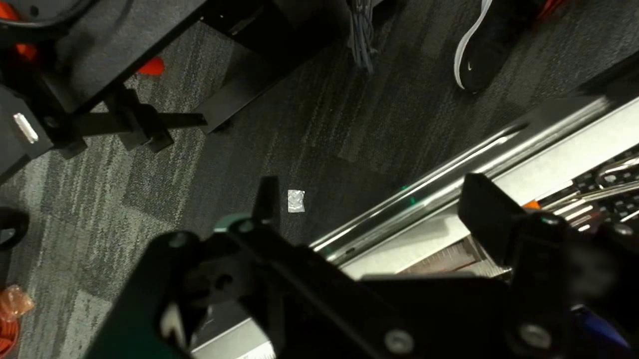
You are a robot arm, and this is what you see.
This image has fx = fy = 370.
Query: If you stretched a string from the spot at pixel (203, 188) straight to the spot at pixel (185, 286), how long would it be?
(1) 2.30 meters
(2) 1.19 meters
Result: 2
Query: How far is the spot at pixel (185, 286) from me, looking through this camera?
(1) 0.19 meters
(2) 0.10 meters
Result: 2
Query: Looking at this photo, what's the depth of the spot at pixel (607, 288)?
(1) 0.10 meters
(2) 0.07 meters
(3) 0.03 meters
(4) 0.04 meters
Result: 1
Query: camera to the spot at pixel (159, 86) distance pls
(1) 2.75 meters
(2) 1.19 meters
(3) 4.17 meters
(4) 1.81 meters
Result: 2
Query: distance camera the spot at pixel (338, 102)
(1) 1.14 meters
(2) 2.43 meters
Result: 1
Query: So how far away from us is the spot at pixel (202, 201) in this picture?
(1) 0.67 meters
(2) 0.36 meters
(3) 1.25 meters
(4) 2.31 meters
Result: 3
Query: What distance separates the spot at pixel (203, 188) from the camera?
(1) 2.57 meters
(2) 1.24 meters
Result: 2
